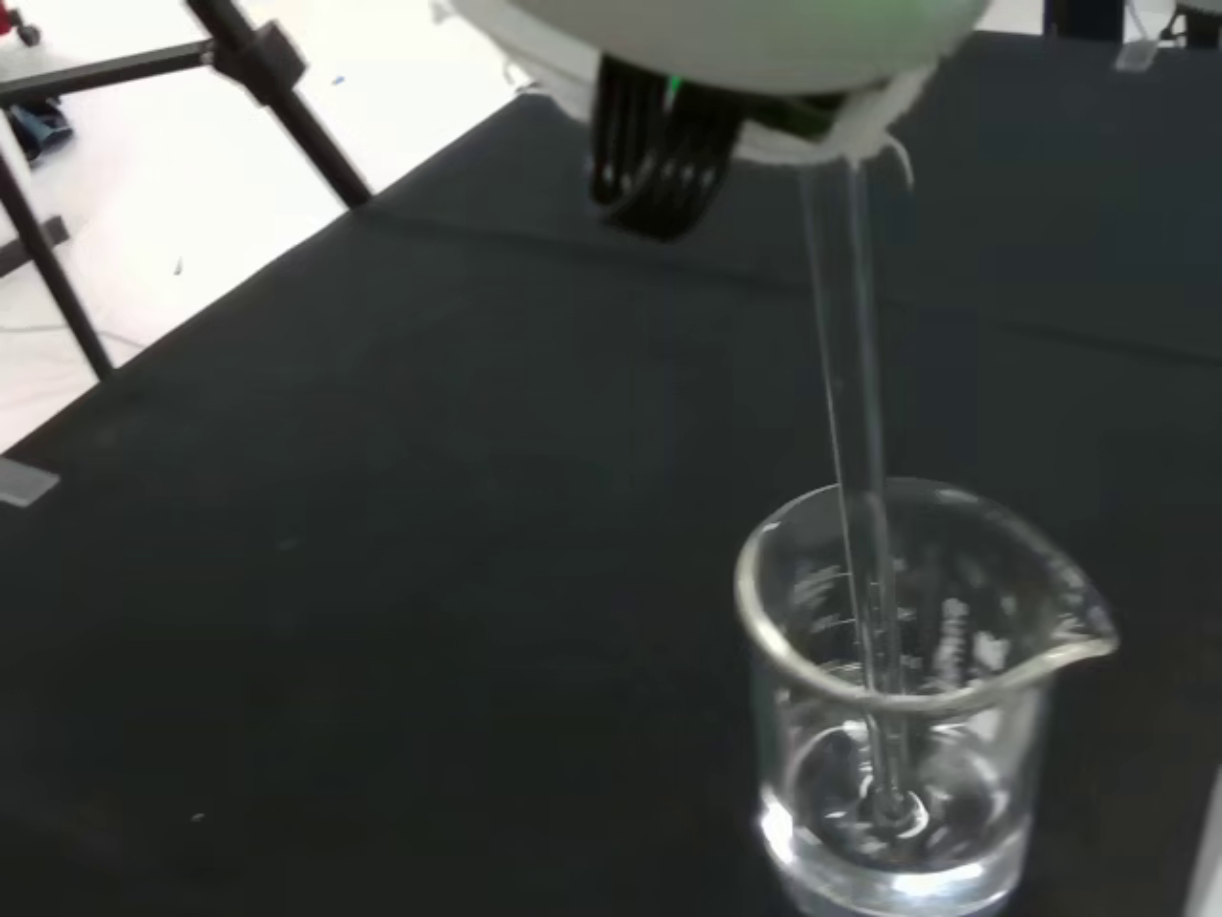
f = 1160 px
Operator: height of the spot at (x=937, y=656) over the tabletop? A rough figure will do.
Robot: It's 5 centimetres up.
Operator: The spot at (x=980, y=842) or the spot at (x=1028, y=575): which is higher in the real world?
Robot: It's the spot at (x=1028, y=575).
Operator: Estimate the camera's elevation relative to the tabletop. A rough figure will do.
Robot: The camera is at 28 centimetres.
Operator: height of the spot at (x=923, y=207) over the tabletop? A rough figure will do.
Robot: It's 0 centimetres up.
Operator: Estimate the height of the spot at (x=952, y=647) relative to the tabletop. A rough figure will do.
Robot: It's 5 centimetres up.
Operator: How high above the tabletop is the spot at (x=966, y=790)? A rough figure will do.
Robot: It's 6 centimetres up.
